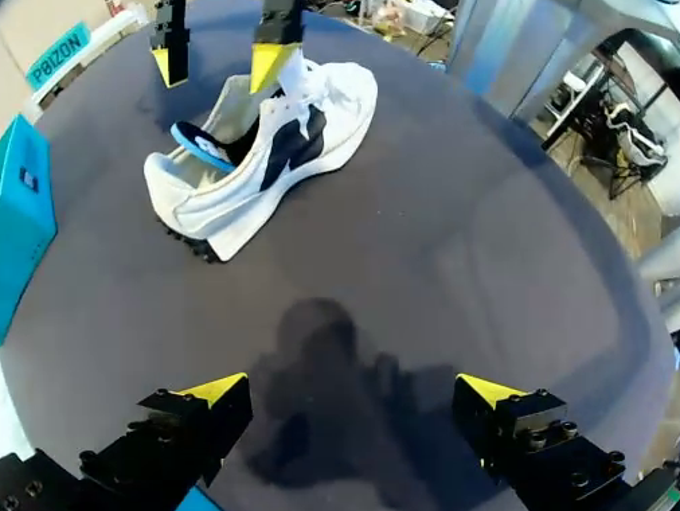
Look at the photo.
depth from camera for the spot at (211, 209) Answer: 214 millimeters
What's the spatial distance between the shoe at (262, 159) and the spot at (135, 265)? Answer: 202 millimeters
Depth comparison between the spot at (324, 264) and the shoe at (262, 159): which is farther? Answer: The spot at (324, 264)
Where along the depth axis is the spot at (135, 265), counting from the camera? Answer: 268 millimeters
